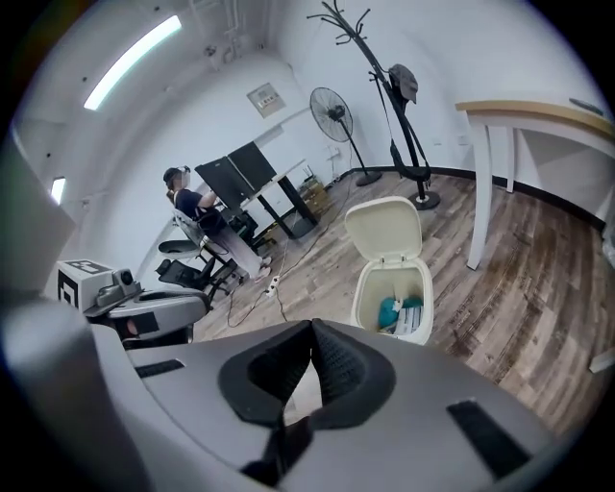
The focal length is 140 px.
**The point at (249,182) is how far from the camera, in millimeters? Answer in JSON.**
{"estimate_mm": 1455}

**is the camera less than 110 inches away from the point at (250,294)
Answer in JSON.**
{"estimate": true}

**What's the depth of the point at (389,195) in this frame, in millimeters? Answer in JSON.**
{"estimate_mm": 1518}

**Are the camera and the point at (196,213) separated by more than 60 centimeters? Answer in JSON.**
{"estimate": true}

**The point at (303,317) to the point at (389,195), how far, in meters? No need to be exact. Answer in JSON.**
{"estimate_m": 1.58}

